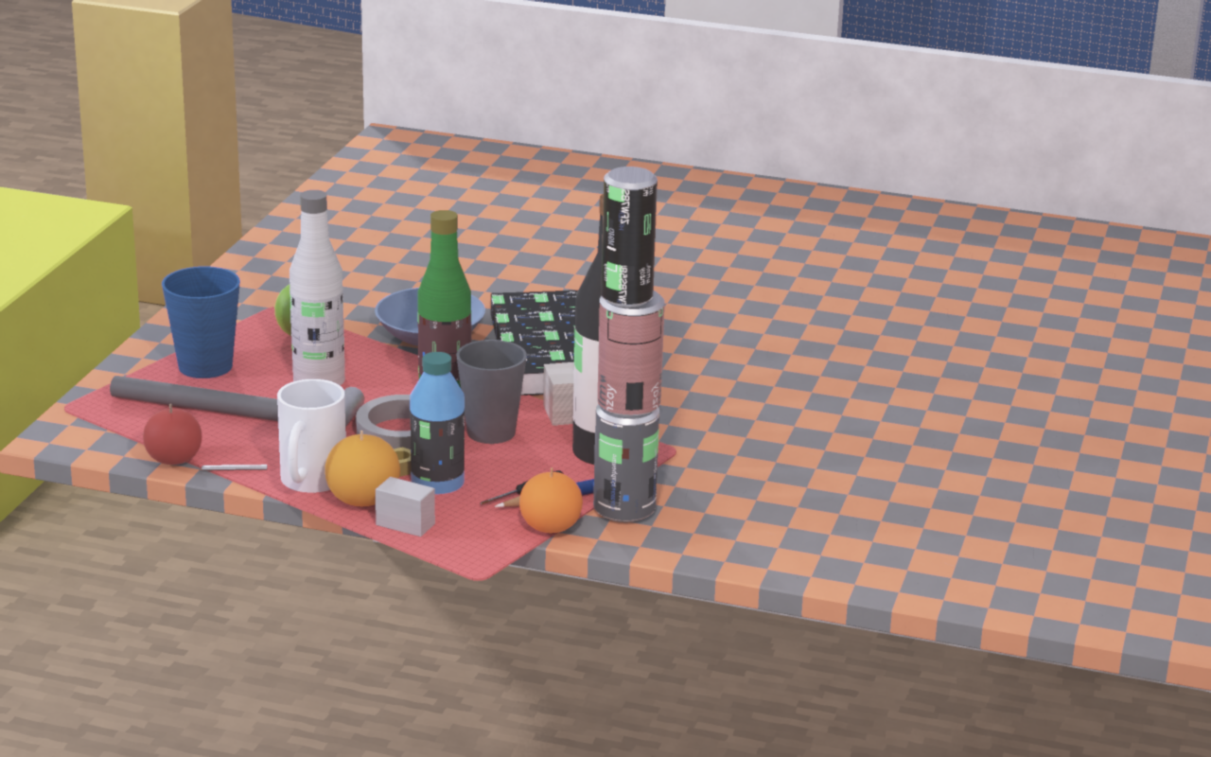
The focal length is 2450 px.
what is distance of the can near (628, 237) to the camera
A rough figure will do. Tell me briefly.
2.4 metres.
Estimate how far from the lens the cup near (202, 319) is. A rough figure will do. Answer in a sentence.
It's 2.8 metres away.
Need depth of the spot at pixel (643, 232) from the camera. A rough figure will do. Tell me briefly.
2.4 metres, roughly.
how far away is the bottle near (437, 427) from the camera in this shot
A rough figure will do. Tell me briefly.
Depth: 2.6 metres.
